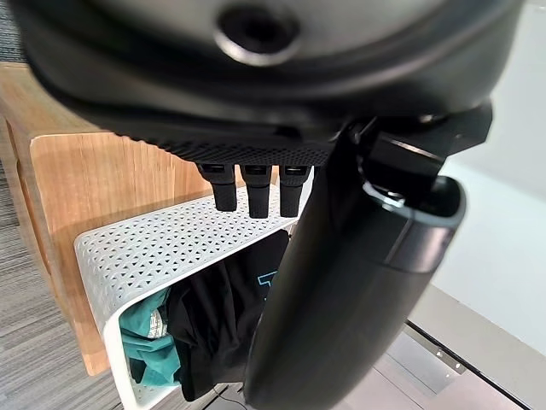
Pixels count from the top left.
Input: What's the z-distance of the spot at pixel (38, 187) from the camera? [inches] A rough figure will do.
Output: That's 10 inches.
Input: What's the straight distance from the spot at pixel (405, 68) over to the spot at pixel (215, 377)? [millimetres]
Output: Approximately 438 millimetres.
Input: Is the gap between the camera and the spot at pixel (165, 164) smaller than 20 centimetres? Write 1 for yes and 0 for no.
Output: 0
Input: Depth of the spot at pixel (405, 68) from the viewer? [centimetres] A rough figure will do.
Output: 4 centimetres.
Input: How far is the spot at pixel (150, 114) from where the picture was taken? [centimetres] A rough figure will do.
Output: 5 centimetres, roughly.
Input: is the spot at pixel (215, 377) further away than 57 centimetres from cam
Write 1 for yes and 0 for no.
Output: 0
